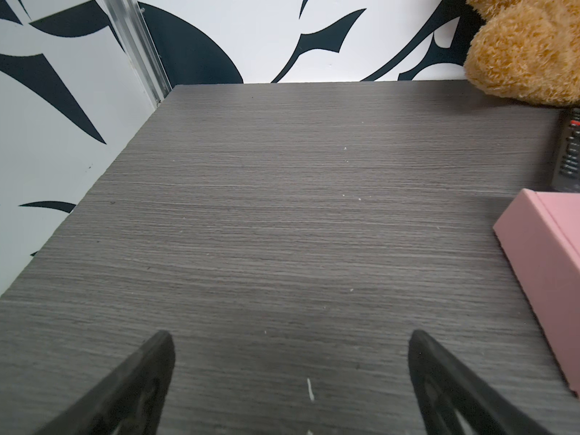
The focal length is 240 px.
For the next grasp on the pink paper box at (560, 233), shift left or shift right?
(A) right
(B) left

A

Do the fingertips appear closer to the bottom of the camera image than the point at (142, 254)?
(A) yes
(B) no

A

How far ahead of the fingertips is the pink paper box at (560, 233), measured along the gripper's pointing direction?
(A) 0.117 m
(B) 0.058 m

B

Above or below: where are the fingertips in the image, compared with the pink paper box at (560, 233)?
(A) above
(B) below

B

